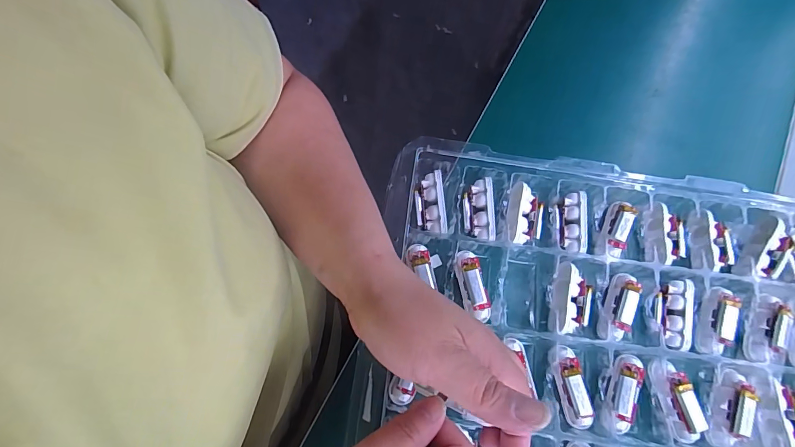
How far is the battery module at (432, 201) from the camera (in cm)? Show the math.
Edges: (429, 172), (436, 233)
Actual size: about 5.6 cm
Apparent size = sqrt((436 - 429)^2 + (233 - 172)^2) = 61 px
Focal length: about 390 px
Depth = focal length * actual size / apparent size = 390 * 5.6 / 61 = 35.8 cm
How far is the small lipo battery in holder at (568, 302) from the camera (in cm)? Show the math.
Edges: (570, 261), (563, 334)
Actual size: about 6.3 cm
Apparent size = sqrt((570 - 563)^2 + (334 - 261)^2) = 73 px
Depth = focal length * actual size / apparent size = 390 * 6.3 / 73 = 33.7 cm
